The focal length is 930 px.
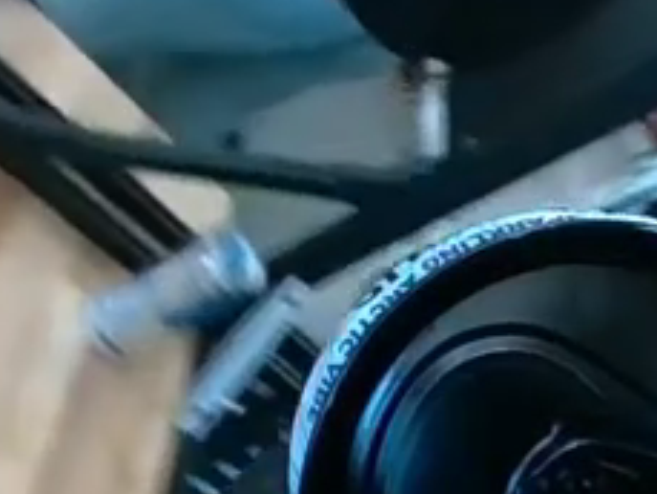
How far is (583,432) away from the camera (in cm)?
8.7

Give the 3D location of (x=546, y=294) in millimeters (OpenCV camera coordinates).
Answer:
(22, 5, 91)

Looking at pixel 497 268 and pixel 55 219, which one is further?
pixel 55 219

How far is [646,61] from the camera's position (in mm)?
666

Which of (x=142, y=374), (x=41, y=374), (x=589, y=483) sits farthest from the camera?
(x=142, y=374)

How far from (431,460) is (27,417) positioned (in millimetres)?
609

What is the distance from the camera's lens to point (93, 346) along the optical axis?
0.735 m

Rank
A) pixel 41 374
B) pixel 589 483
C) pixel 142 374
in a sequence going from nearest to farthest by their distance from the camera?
pixel 589 483
pixel 41 374
pixel 142 374

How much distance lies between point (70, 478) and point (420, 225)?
32.2 centimetres

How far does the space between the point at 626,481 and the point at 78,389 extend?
25.88 inches

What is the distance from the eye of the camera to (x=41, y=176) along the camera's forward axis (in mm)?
755

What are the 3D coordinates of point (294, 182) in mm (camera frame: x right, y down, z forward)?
(-24, -48, 734)

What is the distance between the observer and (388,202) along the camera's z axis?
74.5 centimetres

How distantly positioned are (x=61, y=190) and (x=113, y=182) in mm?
59

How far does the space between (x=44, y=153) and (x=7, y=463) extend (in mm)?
238

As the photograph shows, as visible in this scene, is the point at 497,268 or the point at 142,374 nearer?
the point at 497,268

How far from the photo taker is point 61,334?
2.336 ft

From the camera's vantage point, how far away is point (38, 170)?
2.470 feet

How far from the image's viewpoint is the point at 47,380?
0.681 metres

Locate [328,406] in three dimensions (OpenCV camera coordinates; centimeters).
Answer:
(0.0, 1.6, 9.0)

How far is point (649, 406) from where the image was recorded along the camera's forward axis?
87 mm

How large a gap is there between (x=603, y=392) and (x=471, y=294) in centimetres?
1.6

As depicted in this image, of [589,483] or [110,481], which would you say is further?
[110,481]
